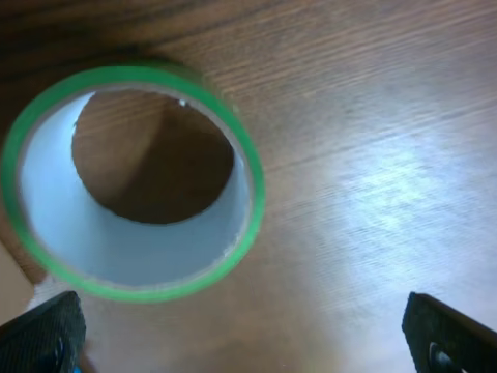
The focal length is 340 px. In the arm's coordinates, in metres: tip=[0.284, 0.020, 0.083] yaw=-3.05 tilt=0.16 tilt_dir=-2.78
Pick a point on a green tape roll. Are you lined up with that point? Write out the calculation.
Green tape roll: at (128, 260)
Going straight down, the gripper lands at: (227, 218)
Gap right in the image ≈ -0.045 m
Gap up in the image ≈ -0.020 m
Image right, in the arm's axes = (cos(yaw), sin(yaw)) = (cos(-3.05), sin(-3.05)) = (-0.996, -0.091)
Image up, in the arm's axes = (-sin(yaw), cos(yaw)) = (0.091, -0.996)
Move = gap right × image right + gap up × image up = -0.045 × (-0.996, -0.091) + (-0.020) × (0.091, -0.996) = (0.043, 0.024) m
Target = tip + move = (0.284, 0.020) + (0.043, 0.024) = (0.327, 0.044) m
Distance to move = √(0.043² + 0.024²) = 0.049 m
Lined up (within 0.02 m)? 0.049 ≥ 0.02, so no
